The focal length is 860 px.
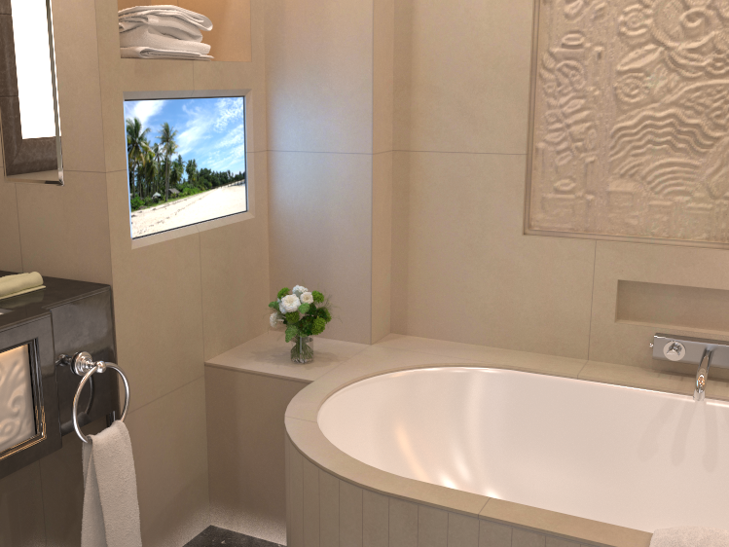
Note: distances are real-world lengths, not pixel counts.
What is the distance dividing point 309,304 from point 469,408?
565mm

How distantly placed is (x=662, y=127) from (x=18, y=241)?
1.77 meters

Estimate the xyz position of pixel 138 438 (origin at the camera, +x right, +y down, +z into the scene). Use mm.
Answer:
(-612, 447, 2302)

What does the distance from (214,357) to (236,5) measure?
1.07 metres

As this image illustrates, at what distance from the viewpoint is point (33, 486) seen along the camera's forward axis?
95.5 inches

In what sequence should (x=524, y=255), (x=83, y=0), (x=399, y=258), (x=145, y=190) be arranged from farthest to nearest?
1. (x=399, y=258)
2. (x=524, y=255)
3. (x=145, y=190)
4. (x=83, y=0)

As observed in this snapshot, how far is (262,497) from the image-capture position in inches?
101

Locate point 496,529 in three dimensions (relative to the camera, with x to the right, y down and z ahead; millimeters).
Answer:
(252, 489, 1659)

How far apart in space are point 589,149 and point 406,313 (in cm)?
77

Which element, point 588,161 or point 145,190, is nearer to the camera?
point 145,190

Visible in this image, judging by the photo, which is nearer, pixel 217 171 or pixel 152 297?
pixel 152 297

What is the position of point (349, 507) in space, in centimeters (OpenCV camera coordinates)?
(-3, 49, 182)

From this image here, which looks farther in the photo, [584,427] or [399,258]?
[399,258]

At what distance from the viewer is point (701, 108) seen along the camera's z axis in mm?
2376

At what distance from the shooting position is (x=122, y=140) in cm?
213

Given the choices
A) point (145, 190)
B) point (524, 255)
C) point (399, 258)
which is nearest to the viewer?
point (145, 190)

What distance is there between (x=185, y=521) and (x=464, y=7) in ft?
5.67

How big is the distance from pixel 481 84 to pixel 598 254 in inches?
23.8

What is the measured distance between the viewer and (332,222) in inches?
107

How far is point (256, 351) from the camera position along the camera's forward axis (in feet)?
8.71

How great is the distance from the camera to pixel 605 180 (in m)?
2.51

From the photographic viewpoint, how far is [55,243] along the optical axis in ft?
7.23

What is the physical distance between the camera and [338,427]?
2327 millimetres
